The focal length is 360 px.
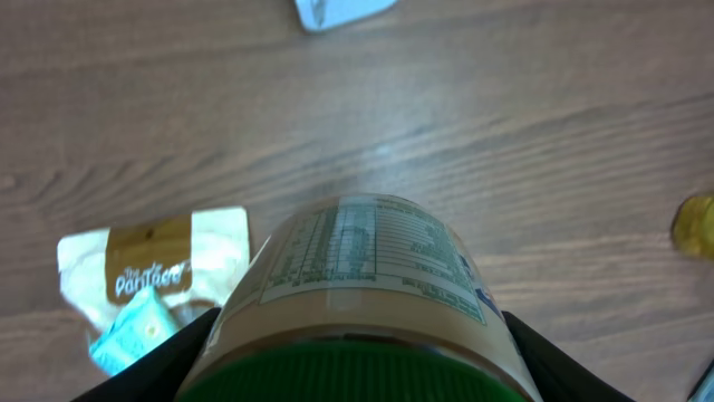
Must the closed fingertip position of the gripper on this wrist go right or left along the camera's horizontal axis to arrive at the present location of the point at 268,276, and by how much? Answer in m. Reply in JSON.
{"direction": "left", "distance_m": 0.017}

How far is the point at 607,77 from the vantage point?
0.327 metres

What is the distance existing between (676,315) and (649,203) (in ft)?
0.346

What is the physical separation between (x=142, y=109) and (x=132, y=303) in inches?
6.53

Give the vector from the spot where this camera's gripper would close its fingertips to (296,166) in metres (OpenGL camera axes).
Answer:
(-0.054, 0.065, -0.226)

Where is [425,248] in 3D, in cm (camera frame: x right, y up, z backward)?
(1.5, -1.0, -8.0)

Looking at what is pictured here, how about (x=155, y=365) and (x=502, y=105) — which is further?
(x=502, y=105)

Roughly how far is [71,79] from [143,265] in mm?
181

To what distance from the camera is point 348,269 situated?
2.67 inches

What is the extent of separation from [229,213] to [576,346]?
332 millimetres

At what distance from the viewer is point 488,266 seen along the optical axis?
12.83 inches

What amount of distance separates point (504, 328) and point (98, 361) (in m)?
0.316

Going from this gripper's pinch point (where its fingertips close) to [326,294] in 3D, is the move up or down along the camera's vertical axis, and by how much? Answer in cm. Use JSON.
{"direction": "up", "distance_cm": 1.8}

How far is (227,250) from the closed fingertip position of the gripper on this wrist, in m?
0.226

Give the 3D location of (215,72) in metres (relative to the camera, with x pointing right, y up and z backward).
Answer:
(-0.126, 0.115, -0.319)

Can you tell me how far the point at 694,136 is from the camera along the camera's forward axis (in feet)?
1.080

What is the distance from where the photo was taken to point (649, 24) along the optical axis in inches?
12.90

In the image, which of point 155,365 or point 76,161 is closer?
point 155,365

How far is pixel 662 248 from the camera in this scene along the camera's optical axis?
329 mm

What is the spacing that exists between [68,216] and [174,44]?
17.8 cm

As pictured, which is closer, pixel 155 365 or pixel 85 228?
pixel 155 365

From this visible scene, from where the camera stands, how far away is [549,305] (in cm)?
32.7

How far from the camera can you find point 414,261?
0.073m

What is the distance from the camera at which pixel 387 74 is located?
322mm

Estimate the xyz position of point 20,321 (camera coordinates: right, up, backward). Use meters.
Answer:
(-0.295, -0.104, -0.314)
